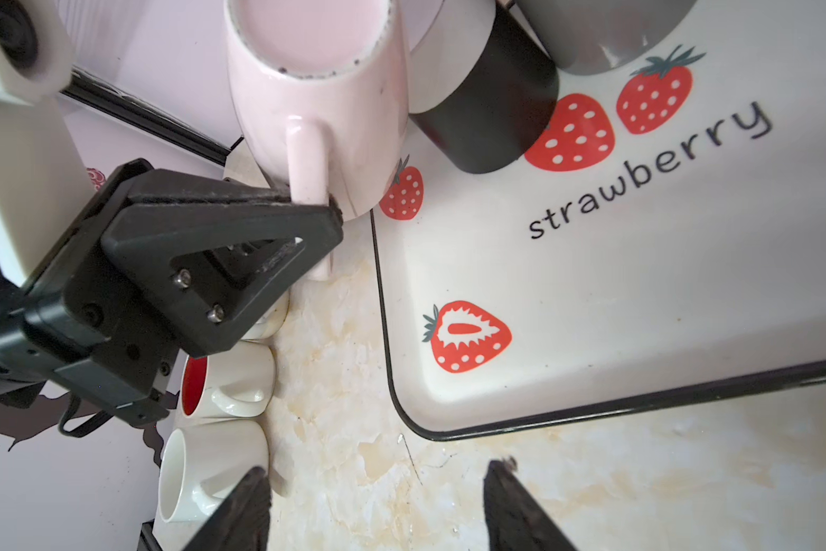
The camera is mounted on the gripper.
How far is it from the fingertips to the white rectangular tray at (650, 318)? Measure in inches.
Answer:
Roughly 6.1 in
